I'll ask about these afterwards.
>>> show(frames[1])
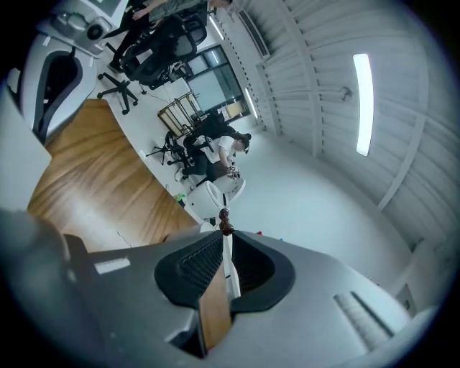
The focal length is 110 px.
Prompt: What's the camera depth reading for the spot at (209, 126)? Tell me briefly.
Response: Maybe 1.65 m.

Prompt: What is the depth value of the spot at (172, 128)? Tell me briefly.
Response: Somewhere near 2.01 m.

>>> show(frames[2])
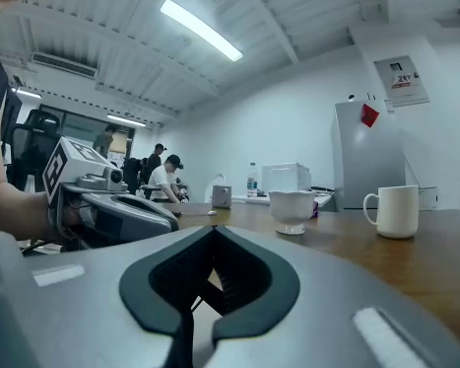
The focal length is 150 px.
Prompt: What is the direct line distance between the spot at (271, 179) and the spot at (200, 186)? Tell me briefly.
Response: It comes to 2.13 m.

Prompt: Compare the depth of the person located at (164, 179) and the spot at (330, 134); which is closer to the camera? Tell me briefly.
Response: It looks like the spot at (330, 134) is nearer.

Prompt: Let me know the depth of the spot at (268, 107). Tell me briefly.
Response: The spot at (268, 107) sits about 2.14 m away.

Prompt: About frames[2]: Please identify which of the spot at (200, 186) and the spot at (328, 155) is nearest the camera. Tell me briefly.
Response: The spot at (328, 155) is in front.

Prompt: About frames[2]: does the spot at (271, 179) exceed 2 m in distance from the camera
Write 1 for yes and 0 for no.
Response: 0

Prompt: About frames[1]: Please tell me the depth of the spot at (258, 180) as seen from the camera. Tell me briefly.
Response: 2.39 m, roughly.

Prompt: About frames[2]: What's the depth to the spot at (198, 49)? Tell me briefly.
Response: Close to 1.74 m.

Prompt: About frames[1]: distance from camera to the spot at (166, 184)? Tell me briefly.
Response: I'd estimate 1.32 m.

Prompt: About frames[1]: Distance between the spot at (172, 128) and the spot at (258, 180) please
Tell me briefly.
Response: Best guess: 2.21 m.

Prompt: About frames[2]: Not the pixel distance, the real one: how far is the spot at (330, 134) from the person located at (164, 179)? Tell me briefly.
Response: Estimated: 2.14 m.

